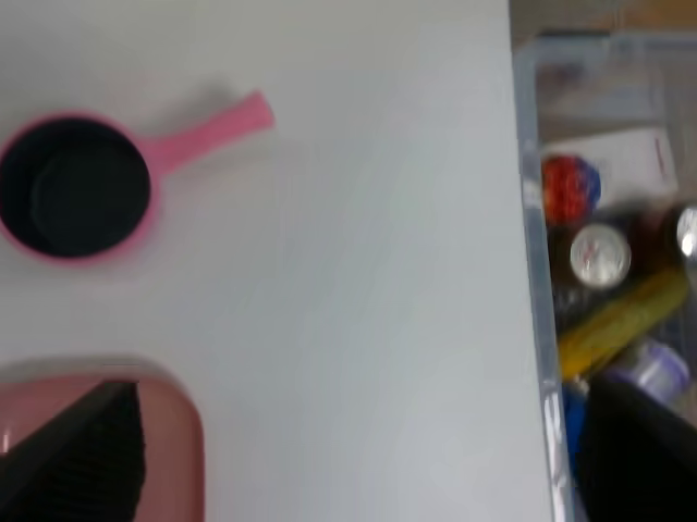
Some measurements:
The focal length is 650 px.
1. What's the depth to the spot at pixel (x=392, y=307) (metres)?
0.43m
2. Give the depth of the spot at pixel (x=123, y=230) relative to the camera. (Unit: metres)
0.40m
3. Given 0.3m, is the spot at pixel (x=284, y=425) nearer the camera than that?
No
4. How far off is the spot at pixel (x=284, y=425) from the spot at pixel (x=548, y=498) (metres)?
0.18m
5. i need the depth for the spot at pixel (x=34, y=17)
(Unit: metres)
0.41m
